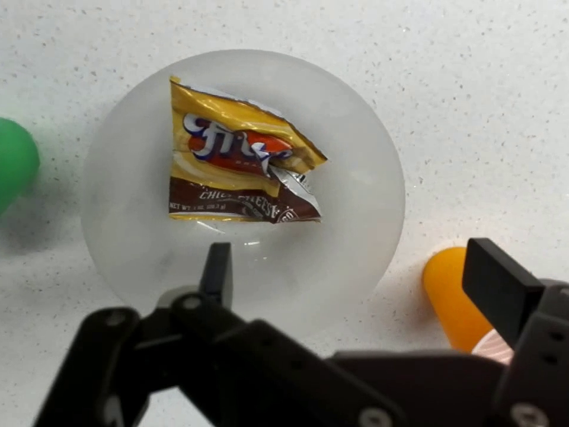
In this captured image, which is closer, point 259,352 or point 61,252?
point 259,352

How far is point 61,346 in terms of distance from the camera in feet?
1.288

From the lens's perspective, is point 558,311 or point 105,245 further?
point 105,245

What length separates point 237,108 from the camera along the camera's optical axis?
0.258 meters

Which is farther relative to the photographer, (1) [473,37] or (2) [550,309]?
(1) [473,37]

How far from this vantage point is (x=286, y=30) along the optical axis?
31.0cm

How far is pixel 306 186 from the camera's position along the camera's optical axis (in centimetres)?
32.6

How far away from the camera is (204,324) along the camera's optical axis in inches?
4.16

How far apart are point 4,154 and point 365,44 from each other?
256 mm

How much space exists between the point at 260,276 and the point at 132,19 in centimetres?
21.6

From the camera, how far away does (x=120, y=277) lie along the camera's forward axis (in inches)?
13.12

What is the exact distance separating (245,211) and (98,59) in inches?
5.94

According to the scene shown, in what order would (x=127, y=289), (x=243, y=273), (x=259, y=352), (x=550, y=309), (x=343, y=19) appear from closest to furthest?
(x=259, y=352)
(x=550, y=309)
(x=343, y=19)
(x=127, y=289)
(x=243, y=273)

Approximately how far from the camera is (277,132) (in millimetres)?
266

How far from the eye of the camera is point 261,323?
0.099 metres

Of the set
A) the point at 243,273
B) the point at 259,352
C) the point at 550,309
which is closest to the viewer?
the point at 259,352

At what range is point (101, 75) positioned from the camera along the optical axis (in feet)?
1.012

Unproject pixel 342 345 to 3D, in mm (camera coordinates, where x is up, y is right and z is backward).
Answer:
(-127, 55, -422)

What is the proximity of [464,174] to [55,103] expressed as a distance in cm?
32.5

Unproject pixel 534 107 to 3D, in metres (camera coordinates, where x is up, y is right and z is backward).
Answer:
(0.083, 0.195, -0.350)

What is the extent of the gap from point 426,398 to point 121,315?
7.2 centimetres

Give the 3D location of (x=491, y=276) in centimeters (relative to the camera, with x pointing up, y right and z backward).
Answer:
(-2.0, 6.7, -14.4)

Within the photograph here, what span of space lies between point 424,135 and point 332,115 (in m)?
0.102
